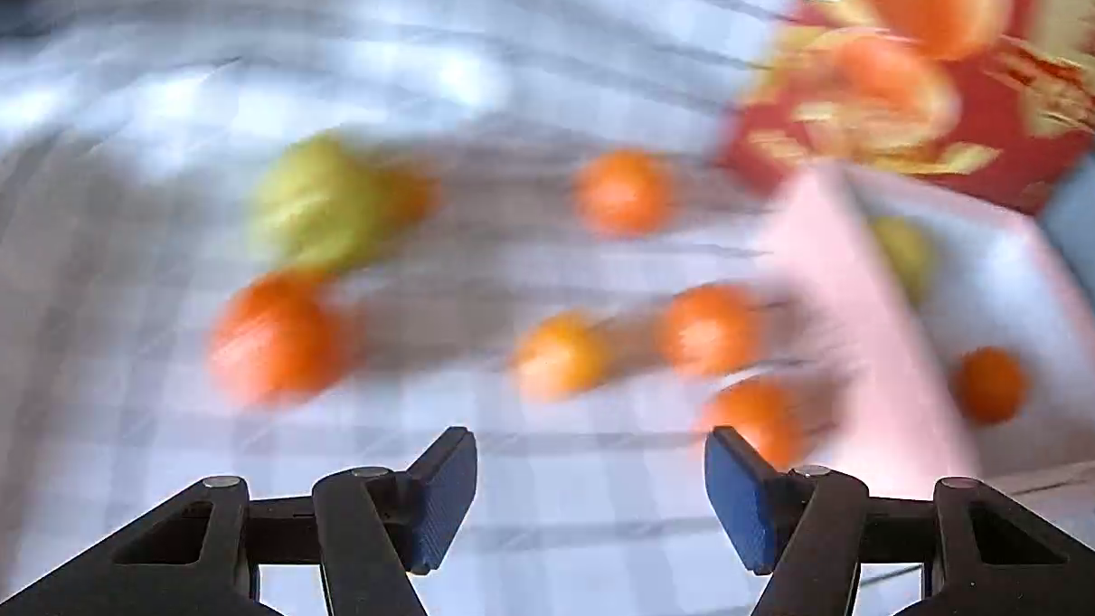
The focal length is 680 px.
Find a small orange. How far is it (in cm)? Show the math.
Position in the image: (623, 192)
Endpoints: (624, 148), (624, 235)
Span in the image = 235 − 148 = 87 px
True span ≈ 4.5 cm
Distance = focal length × true span ÷ span in the image = 680 × 4.5 ÷ 87 = 35.2 cm
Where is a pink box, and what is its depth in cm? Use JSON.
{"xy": [1085, 432], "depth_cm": 32.5}
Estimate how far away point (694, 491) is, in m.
0.259
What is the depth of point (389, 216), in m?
0.268
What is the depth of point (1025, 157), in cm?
36.8
